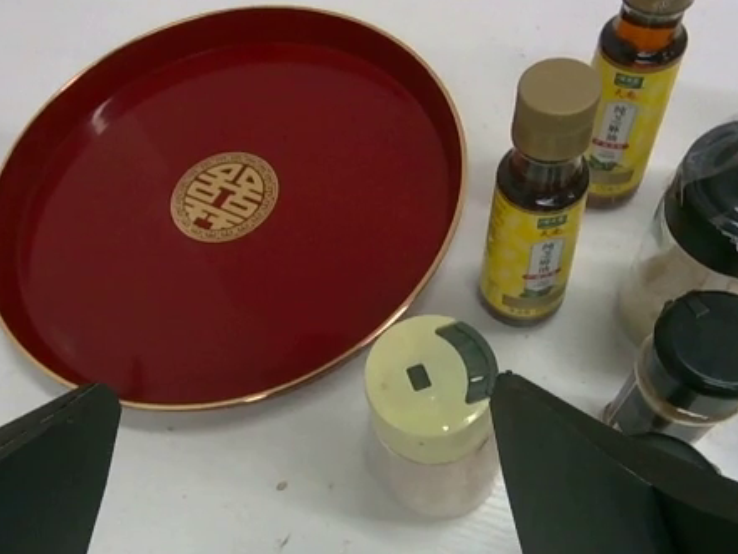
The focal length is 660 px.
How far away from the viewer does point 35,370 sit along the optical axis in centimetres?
37.1

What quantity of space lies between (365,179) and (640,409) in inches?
8.45

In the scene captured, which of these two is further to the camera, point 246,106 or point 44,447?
point 246,106

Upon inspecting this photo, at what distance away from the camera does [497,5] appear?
483 millimetres

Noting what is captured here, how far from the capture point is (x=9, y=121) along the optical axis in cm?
48.3

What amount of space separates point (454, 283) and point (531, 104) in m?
0.153

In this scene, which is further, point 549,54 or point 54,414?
point 549,54

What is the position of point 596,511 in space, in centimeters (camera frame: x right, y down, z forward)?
(3.2, 3.3, 9.4)

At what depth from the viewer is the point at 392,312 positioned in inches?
13.89

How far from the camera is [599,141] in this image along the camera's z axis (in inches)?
13.50

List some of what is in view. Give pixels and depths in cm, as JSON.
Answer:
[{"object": "cream bottle", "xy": [430, 405], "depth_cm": 22.8}]

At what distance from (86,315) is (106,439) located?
26.8cm

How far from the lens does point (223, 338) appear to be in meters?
0.364

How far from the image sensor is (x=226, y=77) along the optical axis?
0.472 meters

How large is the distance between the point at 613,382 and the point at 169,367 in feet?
0.766

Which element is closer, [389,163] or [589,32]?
[389,163]

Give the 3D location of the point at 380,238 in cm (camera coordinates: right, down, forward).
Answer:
(0.6, -2.2, 38.7)

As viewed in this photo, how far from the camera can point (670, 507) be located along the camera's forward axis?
7.6cm
